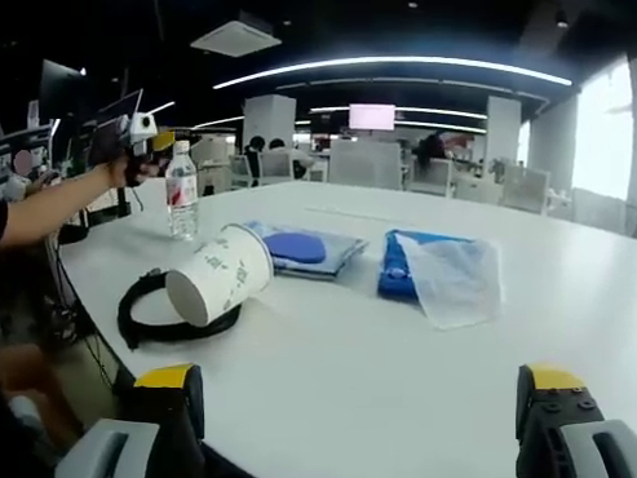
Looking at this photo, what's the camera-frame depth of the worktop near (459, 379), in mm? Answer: ~164 mm
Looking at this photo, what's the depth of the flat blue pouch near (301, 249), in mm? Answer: ~376 mm
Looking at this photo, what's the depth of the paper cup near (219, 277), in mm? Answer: ~207 mm
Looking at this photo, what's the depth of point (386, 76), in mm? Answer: ~4568 mm
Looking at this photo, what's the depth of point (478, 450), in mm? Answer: ~104 mm
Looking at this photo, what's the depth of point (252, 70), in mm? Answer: ~4238 mm
